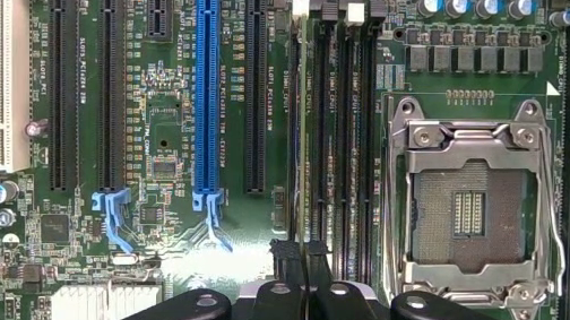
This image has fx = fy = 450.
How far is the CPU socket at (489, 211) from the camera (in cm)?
20.0
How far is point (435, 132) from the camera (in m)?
0.193
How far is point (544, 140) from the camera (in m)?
0.196
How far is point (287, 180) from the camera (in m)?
0.195
